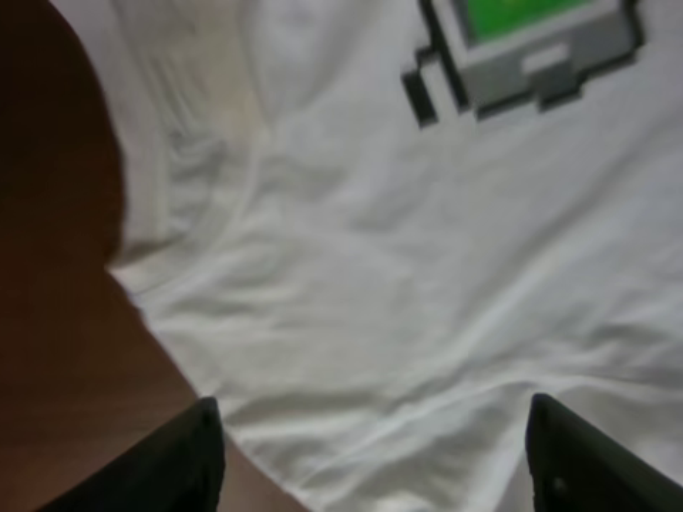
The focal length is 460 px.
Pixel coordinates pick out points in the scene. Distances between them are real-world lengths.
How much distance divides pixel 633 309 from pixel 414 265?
10.4cm

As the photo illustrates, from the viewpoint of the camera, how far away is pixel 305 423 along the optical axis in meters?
0.240

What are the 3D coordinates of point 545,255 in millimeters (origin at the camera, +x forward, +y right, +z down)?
(208, 95, 0)

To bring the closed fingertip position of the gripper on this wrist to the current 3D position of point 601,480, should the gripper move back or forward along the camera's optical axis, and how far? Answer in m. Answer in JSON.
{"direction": "back", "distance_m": 0.033}

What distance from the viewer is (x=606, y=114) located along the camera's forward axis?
0.645 ft

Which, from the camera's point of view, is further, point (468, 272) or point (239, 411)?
point (239, 411)

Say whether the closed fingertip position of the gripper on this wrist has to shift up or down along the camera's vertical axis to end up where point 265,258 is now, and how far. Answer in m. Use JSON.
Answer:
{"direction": "up", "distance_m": 0.033}

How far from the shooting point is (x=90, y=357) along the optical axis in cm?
26.0

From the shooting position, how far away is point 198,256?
241 mm

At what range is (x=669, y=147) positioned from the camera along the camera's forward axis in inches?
7.59

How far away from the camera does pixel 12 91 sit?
0.252 metres

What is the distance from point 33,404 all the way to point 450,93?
278mm

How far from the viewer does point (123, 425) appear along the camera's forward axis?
0.260 meters

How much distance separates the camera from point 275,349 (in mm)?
239

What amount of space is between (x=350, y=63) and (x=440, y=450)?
0.635ft

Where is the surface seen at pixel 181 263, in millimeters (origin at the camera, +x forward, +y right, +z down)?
(244, -81, 4)

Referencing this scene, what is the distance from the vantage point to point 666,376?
0.203 m

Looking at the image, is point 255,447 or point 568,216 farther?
point 255,447

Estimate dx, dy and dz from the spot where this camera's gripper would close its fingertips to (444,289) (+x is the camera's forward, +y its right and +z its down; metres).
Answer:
(0.124, 0.043, -0.018)

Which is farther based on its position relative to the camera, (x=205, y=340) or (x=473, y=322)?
(x=205, y=340)

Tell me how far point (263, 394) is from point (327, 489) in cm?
6.0

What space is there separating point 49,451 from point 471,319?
24.6 centimetres

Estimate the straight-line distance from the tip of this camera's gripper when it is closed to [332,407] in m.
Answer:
0.148

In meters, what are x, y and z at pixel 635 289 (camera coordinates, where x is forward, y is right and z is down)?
(0.202, 0.136, 0.015)

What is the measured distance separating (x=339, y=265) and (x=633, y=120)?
0.492ft
